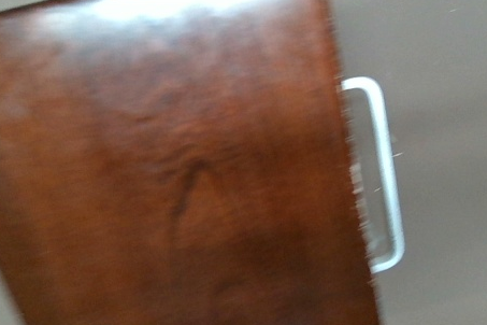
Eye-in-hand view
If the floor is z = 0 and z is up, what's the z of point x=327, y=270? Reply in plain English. Its height is 20.8 cm.
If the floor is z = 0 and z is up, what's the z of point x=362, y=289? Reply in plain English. Its height is 20.9 cm.
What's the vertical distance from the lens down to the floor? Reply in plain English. The camera is at 47.4 cm.
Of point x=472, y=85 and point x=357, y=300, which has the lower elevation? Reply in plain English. It's point x=472, y=85.
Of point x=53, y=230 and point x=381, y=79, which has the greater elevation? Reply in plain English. It's point x=53, y=230.
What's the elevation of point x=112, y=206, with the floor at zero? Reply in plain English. Its height is 20.8 cm.
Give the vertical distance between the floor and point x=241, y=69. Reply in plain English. Its height is 20.7 cm.
